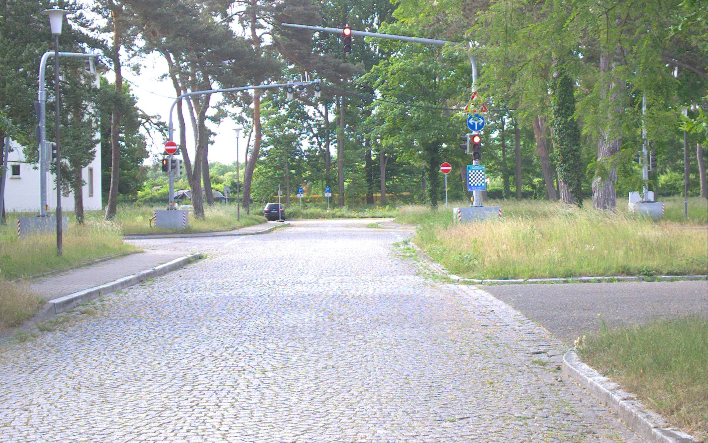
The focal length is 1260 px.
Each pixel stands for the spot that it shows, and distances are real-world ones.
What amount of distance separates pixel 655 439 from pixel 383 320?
24.7ft

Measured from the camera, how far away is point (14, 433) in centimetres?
836

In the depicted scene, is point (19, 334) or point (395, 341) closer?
point (395, 341)

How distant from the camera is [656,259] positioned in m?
23.1

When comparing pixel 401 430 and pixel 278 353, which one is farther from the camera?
pixel 278 353

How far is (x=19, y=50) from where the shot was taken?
5533cm

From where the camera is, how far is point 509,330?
15067mm

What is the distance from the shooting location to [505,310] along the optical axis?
57.6 ft

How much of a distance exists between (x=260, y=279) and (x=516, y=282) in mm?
4749

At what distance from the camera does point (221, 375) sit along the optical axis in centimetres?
1092

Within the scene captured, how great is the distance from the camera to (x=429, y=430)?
331 inches

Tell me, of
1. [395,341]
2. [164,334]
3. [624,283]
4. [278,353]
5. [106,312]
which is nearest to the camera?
[278,353]

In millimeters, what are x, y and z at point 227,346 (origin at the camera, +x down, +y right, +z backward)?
(1318, -1268, -12946)

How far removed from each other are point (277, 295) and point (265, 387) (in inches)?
372

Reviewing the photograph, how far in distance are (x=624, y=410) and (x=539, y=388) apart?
1.36m

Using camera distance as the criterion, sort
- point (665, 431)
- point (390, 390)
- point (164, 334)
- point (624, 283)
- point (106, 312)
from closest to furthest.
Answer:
point (665, 431)
point (390, 390)
point (164, 334)
point (106, 312)
point (624, 283)

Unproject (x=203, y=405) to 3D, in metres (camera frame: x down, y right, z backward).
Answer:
(1.39, -1.10, -9.37)

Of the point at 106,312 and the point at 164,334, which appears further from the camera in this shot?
the point at 106,312

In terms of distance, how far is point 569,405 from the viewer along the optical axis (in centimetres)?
952

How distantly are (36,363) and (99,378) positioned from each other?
1.67m

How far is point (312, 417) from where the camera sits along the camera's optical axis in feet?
29.0

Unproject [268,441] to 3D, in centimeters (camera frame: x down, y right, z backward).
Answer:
(140, -53, -797)

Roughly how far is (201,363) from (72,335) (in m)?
3.63
